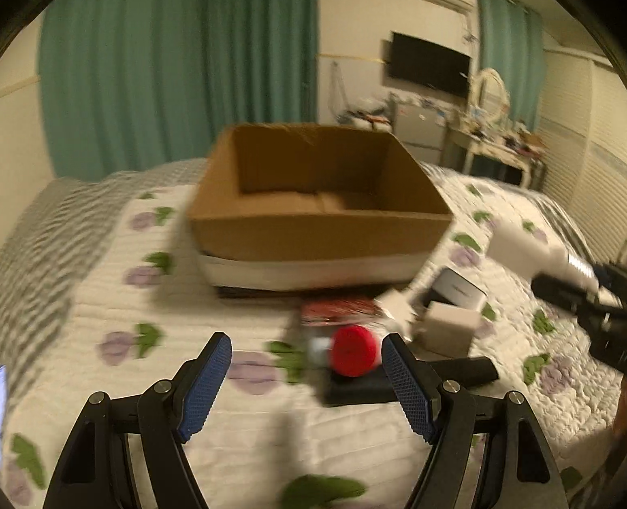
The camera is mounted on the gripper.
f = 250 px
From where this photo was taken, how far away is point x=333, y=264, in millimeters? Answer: 225 millimeters.
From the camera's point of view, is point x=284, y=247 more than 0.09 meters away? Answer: Yep.
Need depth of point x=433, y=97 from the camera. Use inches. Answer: 64.2 inches.
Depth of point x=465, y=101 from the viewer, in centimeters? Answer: 158.3 centimeters.
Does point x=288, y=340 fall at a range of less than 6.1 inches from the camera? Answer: Nope.
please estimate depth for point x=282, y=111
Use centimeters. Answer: 187.9 centimeters.
